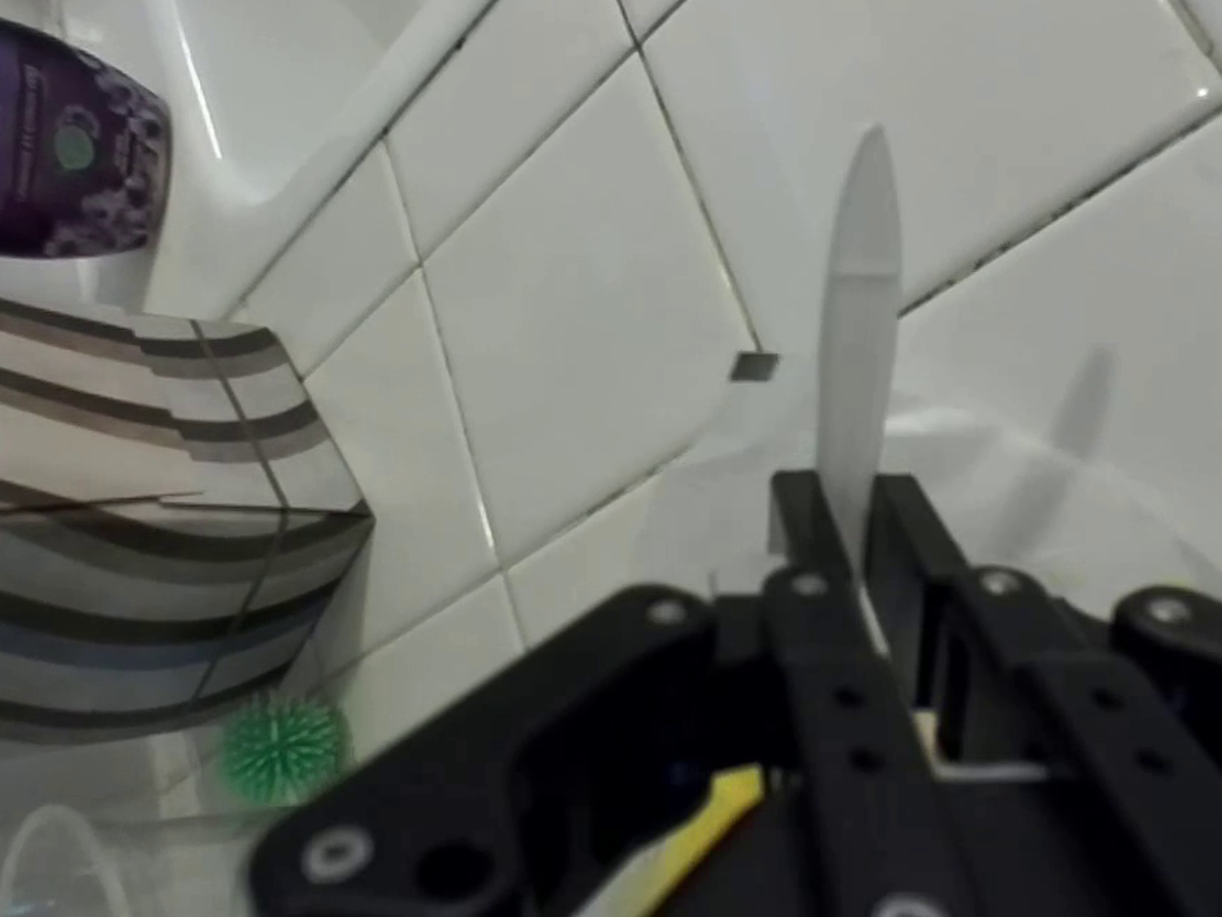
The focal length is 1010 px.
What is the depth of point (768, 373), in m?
0.250
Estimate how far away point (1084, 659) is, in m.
0.104
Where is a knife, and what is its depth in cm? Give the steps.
Position in the image: (859, 323)
Endpoints: (818, 344), (895, 351)
Span in pixels = sqrt((895 - 818)^2 + (351 - 344)^2) = 77 px
Actual span: about 1.2 cm
Distance from the camera = focal length * actual span / span in pixels = 1010 * 1.2 / 77 = 15.7 cm
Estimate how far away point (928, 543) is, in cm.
14.2
